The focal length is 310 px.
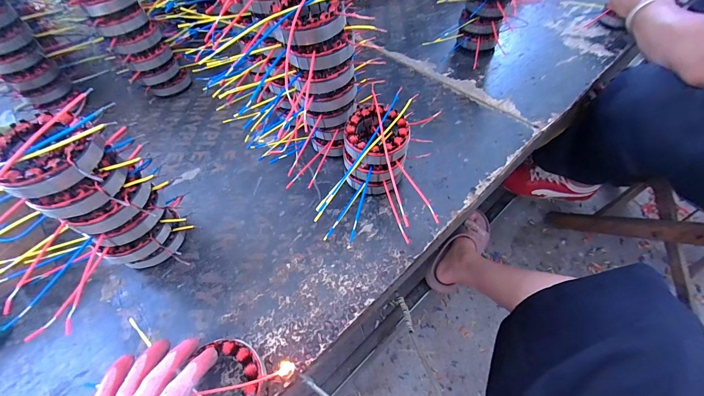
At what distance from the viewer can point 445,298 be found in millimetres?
900

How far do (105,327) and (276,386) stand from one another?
22.2 centimetres

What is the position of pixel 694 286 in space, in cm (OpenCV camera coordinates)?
(93.0, 24.1, 84.9)

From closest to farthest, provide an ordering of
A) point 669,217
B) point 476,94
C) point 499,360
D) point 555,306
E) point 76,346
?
point 76,346
point 555,306
point 499,360
point 476,94
point 669,217

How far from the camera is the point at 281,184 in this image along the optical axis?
1.621 feet

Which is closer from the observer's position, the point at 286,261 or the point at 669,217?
the point at 286,261

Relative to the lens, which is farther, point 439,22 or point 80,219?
point 439,22

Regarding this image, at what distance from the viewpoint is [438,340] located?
2.772 ft

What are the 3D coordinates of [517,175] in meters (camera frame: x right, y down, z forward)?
(0.474, -0.066, 0.896)

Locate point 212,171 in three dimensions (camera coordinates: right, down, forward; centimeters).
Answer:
(-23.1, -4.4, 51.8)

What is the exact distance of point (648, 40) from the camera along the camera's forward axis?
1.811 ft

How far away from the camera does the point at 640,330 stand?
0.352 m

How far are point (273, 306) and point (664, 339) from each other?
0.439 meters

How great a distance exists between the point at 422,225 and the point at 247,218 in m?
0.250

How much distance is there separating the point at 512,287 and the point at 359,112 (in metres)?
0.415

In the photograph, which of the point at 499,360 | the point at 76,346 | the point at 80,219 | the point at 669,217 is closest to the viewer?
the point at 80,219

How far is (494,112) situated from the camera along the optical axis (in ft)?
1.814

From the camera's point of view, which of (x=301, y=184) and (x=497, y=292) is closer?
(x=301, y=184)

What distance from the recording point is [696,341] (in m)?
0.345

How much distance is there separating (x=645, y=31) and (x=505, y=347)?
0.615m

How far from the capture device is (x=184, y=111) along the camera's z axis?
622 millimetres

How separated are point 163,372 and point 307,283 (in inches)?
6.51

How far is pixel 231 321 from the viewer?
369 mm
